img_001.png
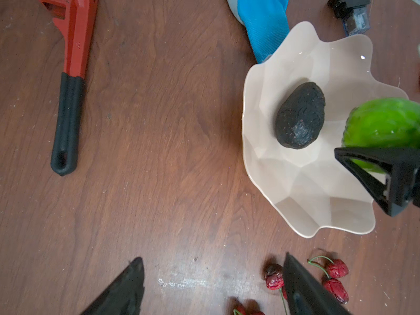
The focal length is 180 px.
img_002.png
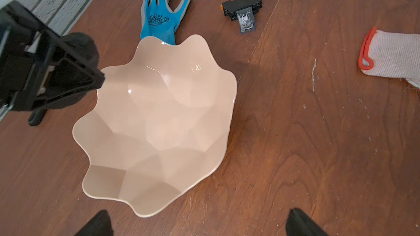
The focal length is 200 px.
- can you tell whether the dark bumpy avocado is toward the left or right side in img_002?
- left
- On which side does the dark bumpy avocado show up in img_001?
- right
